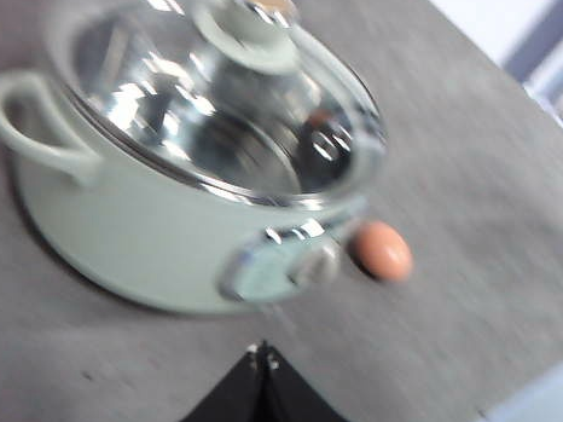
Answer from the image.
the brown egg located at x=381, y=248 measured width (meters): 0.044
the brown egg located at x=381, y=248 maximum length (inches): 2.5
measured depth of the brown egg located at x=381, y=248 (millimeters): 494
